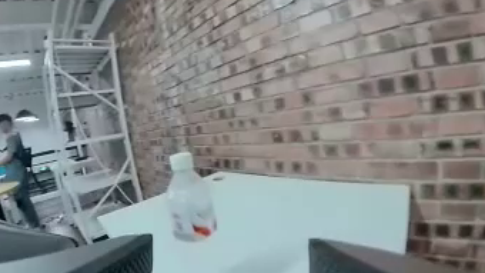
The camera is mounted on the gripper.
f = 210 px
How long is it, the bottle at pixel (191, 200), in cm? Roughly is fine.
About 13 cm, I think.

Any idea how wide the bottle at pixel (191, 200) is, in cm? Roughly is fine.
That'd be about 6 cm.

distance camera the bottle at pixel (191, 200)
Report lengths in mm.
285 mm, roughly.

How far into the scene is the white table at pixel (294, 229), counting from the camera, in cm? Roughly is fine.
Depth: 45 cm.

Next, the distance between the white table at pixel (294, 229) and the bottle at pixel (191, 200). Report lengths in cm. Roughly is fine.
Straight line: 29 cm.

